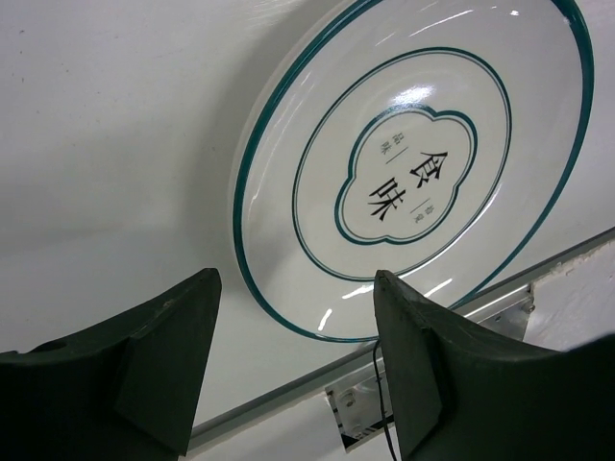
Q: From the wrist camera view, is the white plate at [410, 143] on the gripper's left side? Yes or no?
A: No.
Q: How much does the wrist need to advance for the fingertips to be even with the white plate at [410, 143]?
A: 0.070m.
